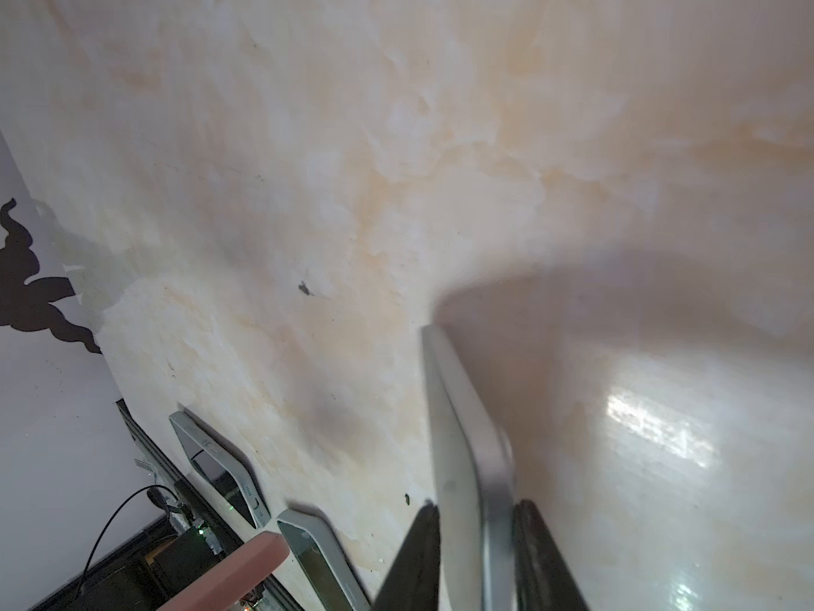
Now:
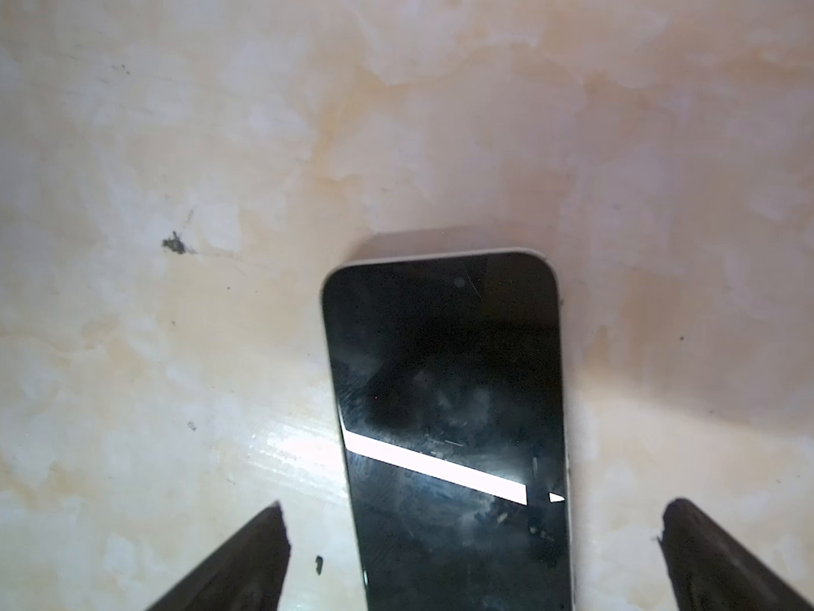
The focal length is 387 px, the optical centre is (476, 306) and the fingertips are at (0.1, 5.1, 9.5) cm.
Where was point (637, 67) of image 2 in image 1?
[592, 156]
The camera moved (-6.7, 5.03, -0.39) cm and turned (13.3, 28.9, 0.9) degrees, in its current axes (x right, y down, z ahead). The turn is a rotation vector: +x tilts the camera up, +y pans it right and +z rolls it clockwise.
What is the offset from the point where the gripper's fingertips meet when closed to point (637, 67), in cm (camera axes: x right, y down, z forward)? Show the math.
Same point in image 1: (592, 156)
Lens distortion: small
Without the rotation = (592, 156) rotated by (-13.3, -28.9, -0.9) degrees = (389, 256)
Parallax in x = 389 − 637 = -248 px
Pixels from centre = 389 − 476 = -87 px
Depth = (focal length × move right − pixels from centre × move ahead) / parallax = (387 × (-6.7) − (-87) × (-0.39)) / (-248) = (-2592.9 − 33.93) / (-248) = -2626.83 / (-248) = 10.6 cm
Right of the camera ≈ 4.4 cm
Down from the camera ≈ -6.1 cm
Offset = (right, down, depth) − fingertips = (4.4, -6.1, 10.6) − (0.1, 5.1, 9.5) = (4.3, -11.2, 1.1) cm
Would closing now pinch that exact spot? no
